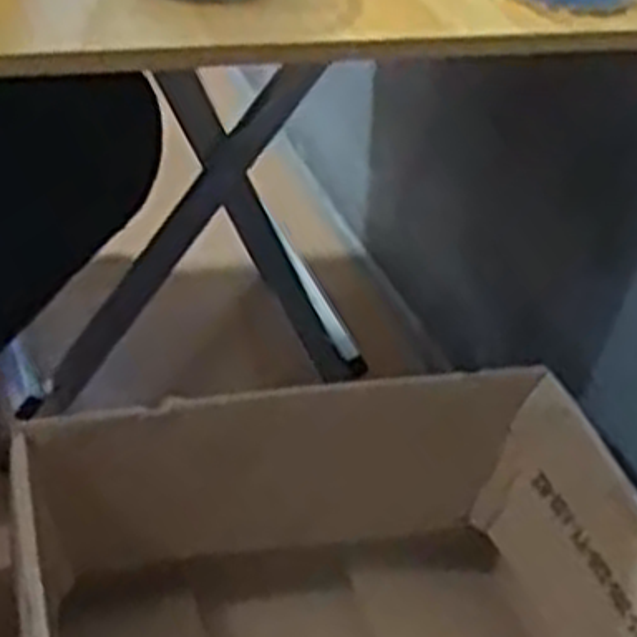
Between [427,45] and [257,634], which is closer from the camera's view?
[427,45]

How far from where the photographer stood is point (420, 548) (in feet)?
3.333

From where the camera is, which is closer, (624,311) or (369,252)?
(624,311)

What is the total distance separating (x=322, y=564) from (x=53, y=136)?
0.418m

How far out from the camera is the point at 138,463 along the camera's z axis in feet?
2.892

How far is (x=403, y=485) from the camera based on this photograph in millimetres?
965

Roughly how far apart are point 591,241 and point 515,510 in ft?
0.759

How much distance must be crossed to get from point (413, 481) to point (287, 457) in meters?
0.105

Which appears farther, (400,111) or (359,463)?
(400,111)

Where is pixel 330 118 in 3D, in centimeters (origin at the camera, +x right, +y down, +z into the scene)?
(1.3, -21.1, 130.4)

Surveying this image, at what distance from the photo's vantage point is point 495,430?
95.8 centimetres

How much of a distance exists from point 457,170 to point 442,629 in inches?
17.58

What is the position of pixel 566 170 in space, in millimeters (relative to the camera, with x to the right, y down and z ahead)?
(206, -124, 1045)

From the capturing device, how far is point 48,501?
33.85 inches

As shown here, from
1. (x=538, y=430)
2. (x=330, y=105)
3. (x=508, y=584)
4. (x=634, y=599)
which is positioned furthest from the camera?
(x=330, y=105)

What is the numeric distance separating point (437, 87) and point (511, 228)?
0.187 metres

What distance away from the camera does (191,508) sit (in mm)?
917

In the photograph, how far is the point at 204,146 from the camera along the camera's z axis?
0.954 metres

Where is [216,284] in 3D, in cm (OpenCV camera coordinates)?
(-11.1, -3.7, 133.7)

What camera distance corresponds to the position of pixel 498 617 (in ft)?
3.479

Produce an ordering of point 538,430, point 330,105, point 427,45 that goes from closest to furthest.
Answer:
1. point 427,45
2. point 538,430
3. point 330,105

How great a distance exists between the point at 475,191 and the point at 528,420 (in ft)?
1.010

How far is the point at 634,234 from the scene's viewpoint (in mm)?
976
